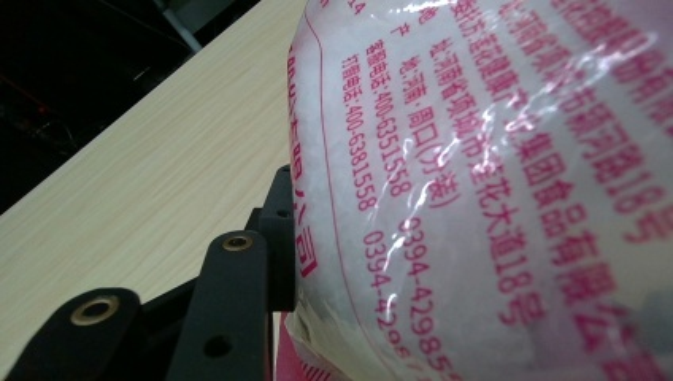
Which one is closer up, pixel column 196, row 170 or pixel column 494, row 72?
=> Pixel column 494, row 72.
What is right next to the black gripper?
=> A white packet with red printing.
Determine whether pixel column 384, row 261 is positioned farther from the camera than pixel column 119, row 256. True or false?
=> False.
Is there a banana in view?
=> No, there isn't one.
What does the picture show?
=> A shiny white plastic packet with red Chinese printing sits against a black gripper, above a light wood-grain surface.
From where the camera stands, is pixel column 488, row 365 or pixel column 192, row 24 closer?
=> Pixel column 488, row 365.
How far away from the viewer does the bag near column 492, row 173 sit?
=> 0.045 m.
